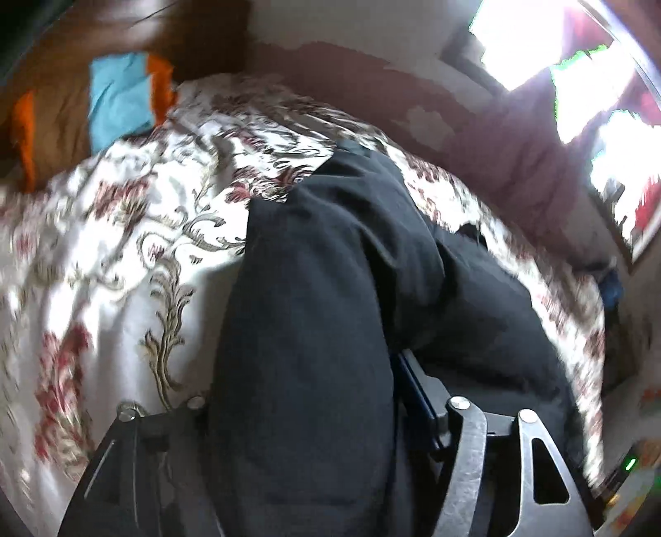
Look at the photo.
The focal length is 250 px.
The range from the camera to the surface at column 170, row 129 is 452 mm.
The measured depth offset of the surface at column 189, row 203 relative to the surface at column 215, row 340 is 177 mm.
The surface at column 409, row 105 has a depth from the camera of 809 mm.
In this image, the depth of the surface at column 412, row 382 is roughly 84 mm.
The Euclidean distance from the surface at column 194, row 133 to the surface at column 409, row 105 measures 825 mm.
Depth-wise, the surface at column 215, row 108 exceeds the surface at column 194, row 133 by 146 mm.
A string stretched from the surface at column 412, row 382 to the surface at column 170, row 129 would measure 697 mm.
